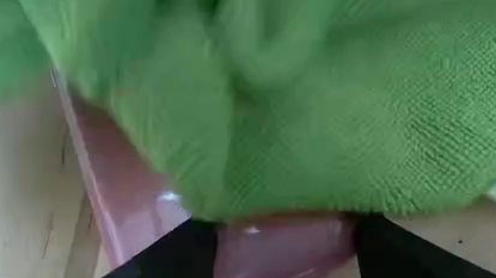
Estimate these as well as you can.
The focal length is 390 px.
does the cloth at (395, 82) fall within 9 cm of gripper tips
(Y/N) Y
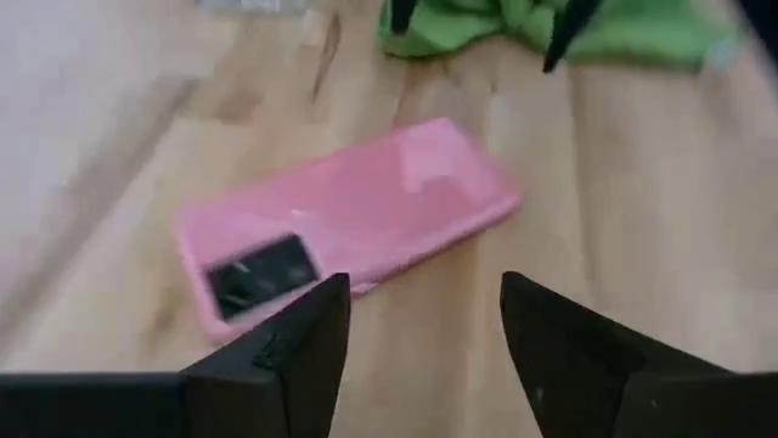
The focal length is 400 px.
does the glossy pink phone fall within 4 cm of gripper tips
(Y/N) N
